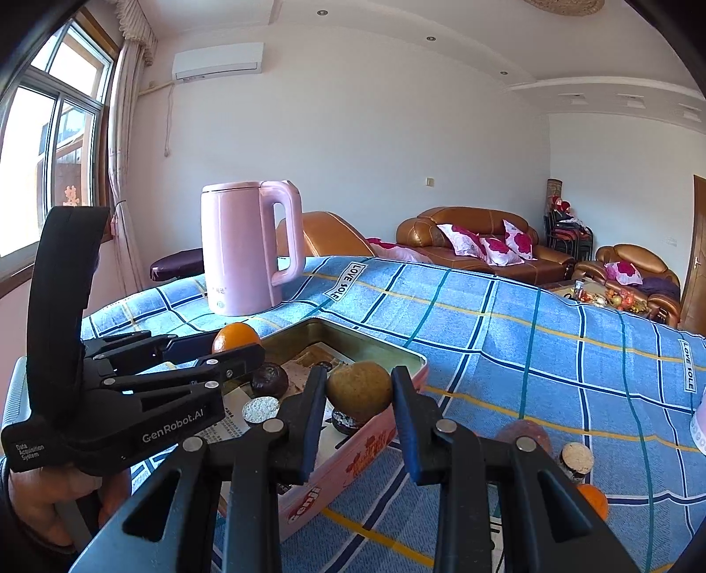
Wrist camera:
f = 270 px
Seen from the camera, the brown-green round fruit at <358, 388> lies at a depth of 0.105m.
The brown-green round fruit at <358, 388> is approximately 0.027m in width.
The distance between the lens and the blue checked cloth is 0.289m.
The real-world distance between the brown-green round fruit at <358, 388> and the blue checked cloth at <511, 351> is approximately 0.264m.
